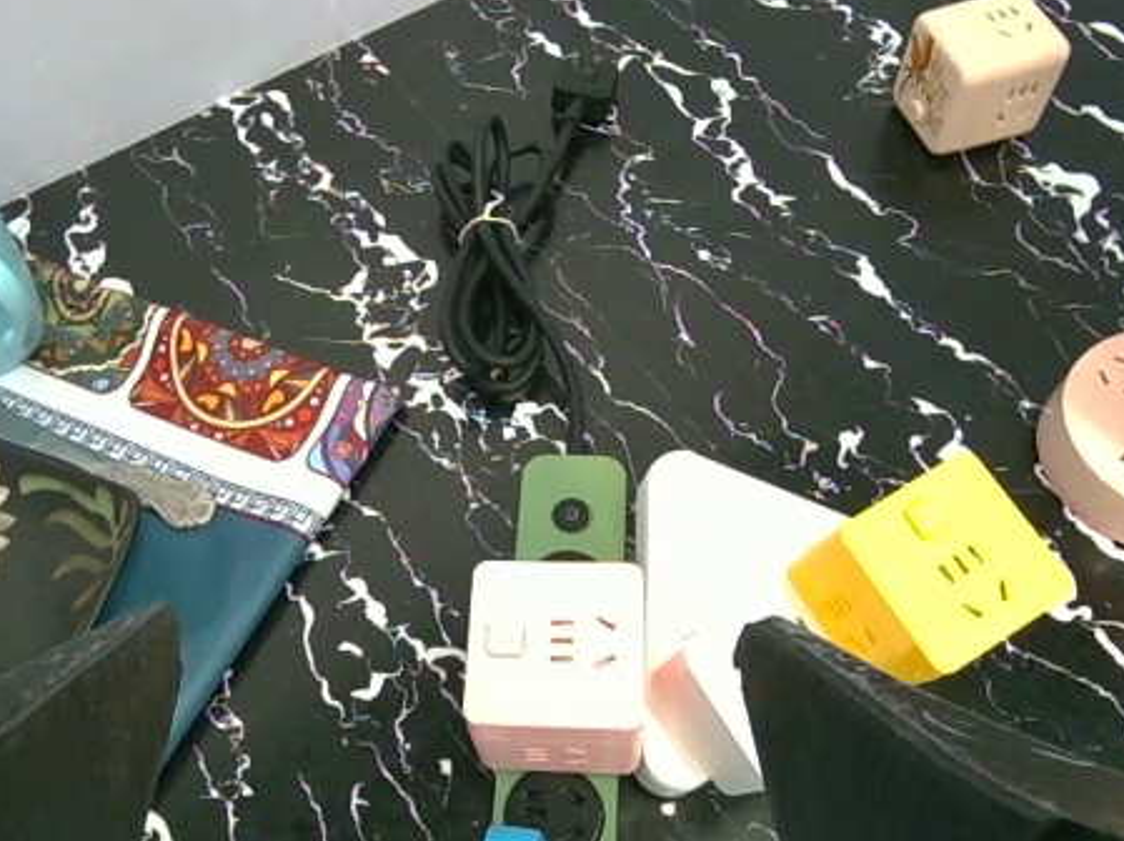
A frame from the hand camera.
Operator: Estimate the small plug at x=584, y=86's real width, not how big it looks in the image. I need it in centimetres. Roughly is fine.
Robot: roughly 4 cm
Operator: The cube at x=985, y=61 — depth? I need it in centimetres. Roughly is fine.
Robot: The cube at x=985, y=61 sits about 48 cm away.
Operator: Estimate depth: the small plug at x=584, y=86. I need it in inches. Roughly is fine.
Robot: Somewhere near 22 in.
